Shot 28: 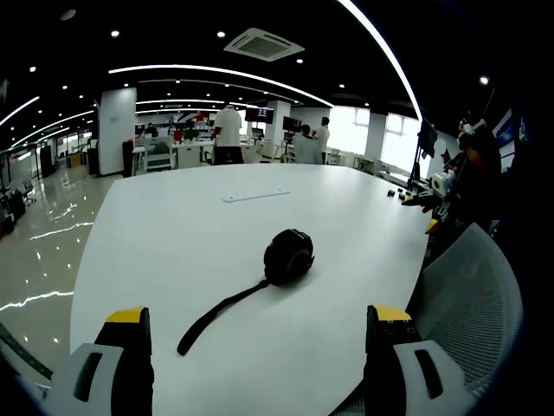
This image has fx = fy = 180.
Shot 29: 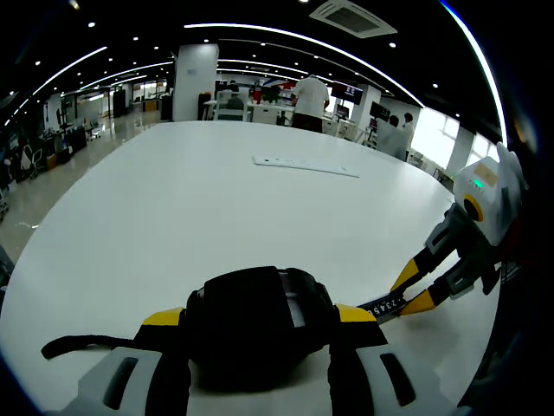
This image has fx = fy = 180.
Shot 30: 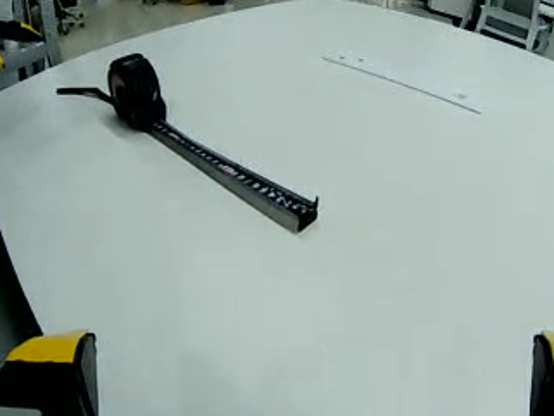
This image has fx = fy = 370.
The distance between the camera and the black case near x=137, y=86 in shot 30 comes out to 40.2 cm.
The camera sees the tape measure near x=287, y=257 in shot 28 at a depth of 27.3 cm.
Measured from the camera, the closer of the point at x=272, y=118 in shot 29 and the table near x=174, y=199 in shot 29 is the table near x=174, y=199 in shot 29.
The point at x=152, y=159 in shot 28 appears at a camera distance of 236.6 cm.
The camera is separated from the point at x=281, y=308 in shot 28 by 25.3 cm.
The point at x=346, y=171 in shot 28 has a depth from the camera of 146.5 cm.
